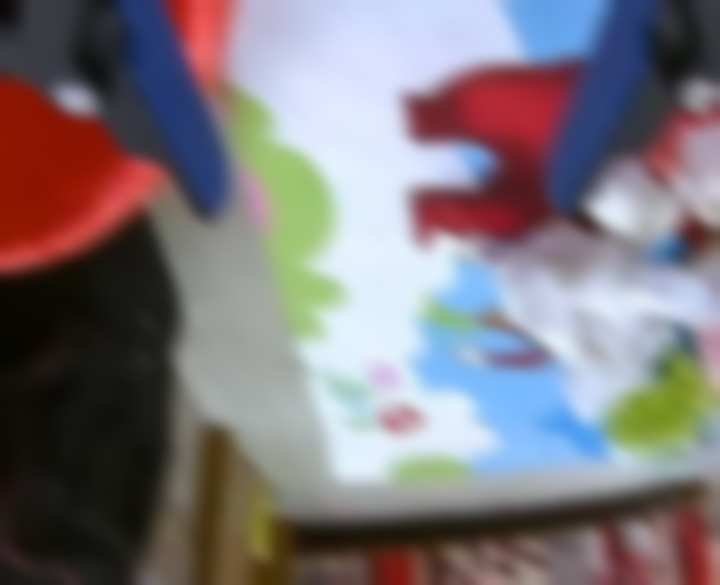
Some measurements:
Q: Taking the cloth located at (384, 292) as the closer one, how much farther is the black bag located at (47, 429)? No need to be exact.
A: 311 millimeters
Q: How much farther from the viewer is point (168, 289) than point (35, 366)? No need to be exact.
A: 422 millimeters
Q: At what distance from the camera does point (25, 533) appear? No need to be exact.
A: 549 millimeters
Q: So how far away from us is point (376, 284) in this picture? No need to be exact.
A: 327 millimeters
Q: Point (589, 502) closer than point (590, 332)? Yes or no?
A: No
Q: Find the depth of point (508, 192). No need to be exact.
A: 276 millimeters
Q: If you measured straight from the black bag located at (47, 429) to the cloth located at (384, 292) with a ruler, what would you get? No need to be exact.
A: 557 millimeters
